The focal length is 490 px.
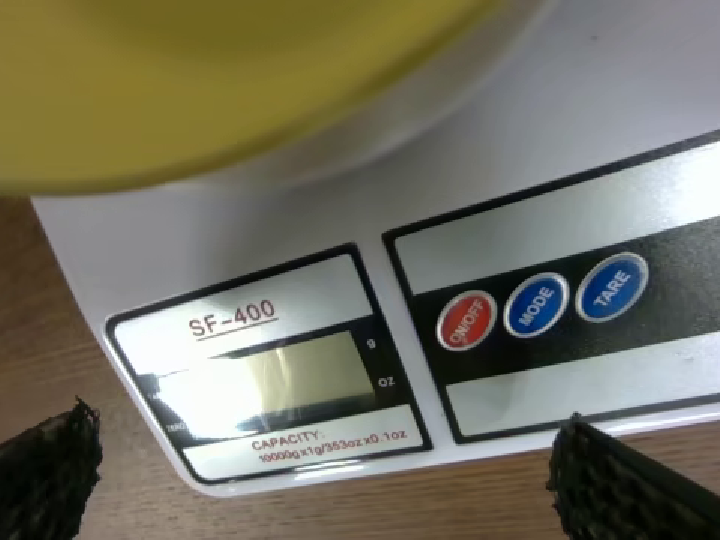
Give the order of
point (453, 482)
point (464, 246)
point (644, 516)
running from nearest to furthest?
point (644, 516), point (464, 246), point (453, 482)

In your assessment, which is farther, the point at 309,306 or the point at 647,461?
the point at 309,306

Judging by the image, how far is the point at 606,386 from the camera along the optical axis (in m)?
0.11

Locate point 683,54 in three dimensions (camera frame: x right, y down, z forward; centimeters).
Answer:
(5.4, -3.6, 8.3)

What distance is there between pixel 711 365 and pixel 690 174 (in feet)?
0.13

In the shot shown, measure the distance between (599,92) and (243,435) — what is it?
0.363 ft

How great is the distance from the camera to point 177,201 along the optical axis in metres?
0.10

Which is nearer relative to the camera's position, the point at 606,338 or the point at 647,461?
the point at 647,461

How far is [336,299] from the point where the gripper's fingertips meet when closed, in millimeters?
30

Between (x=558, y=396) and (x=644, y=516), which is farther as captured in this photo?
(x=558, y=396)

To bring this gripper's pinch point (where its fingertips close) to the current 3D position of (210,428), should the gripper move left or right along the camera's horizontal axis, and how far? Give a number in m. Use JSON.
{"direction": "left", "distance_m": 0.033}

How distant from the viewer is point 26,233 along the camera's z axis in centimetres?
14.2

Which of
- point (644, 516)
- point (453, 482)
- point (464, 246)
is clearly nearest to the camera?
point (644, 516)

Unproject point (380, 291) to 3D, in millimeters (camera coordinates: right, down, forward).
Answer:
(4, 5, 105)

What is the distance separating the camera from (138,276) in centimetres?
11.2

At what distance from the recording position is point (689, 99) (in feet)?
0.28

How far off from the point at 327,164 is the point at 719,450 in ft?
0.39

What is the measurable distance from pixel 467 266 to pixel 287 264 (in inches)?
1.49

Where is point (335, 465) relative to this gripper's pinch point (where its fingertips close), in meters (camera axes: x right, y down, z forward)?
(0.000, 0.017, 0.030)

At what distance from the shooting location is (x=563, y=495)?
3.94 inches

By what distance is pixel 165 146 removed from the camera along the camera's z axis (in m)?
0.04

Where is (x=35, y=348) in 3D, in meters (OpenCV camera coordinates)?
(-0.106, 0.026, 0.152)

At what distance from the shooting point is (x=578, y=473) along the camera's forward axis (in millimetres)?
93

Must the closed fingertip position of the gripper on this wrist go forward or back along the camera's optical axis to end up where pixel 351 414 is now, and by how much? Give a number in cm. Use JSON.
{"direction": "forward", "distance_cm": 2.4}

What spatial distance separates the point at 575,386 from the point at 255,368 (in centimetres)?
7.3

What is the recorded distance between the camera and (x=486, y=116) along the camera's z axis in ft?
0.29

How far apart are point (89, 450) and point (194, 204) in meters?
0.05
